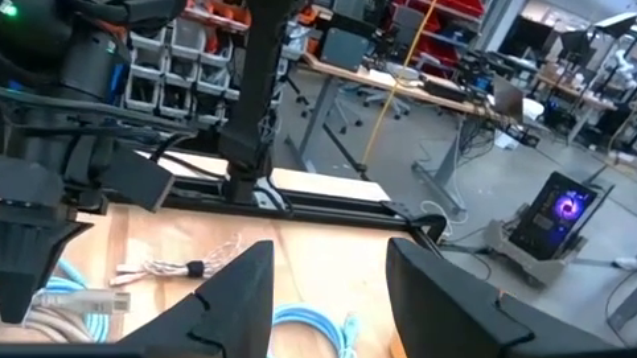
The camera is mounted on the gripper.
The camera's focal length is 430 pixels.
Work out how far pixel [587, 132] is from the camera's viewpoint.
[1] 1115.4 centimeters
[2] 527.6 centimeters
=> 2
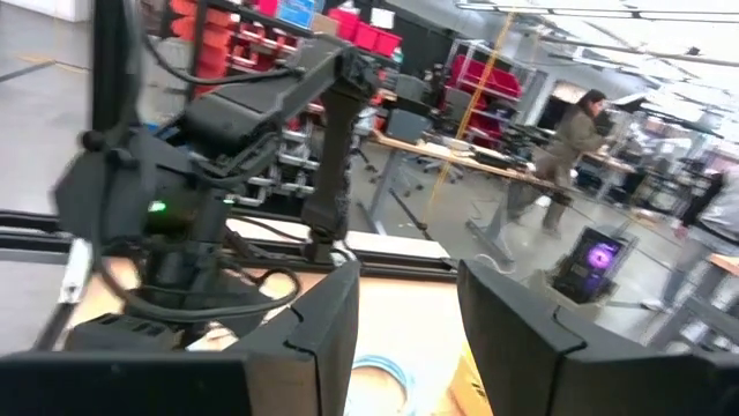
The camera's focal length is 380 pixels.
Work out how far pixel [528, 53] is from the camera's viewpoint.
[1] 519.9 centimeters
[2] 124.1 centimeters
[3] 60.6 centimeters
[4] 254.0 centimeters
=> 1
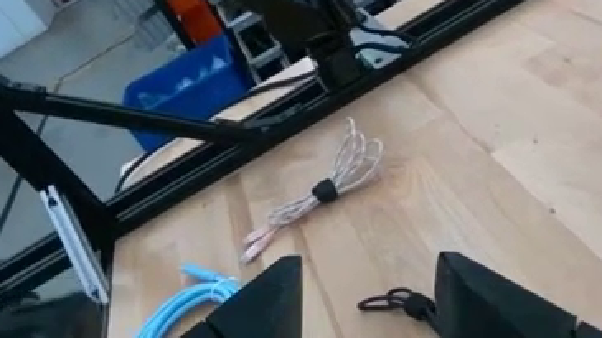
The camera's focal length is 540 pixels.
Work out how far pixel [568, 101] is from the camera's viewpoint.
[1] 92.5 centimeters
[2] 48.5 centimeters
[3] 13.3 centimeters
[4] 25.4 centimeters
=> 2
